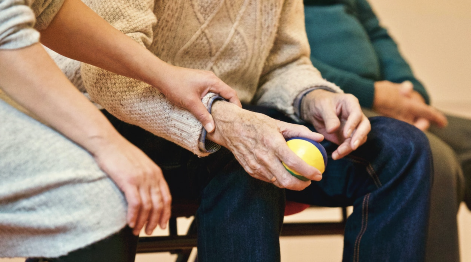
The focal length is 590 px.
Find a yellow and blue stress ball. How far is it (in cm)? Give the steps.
Location: (307, 154)
Endpoints: (289, 138), (325, 169)
Size in pixels = √((325 - 289)² + (169 - 138)²) = 48 px
Actual size ≈ 6.3 cm
Depth = focal length · actual size / size in pixels = 590 · 6.3 / 48 = 77.4 cm
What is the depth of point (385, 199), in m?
0.896
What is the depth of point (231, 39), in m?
0.985
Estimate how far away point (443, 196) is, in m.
1.076
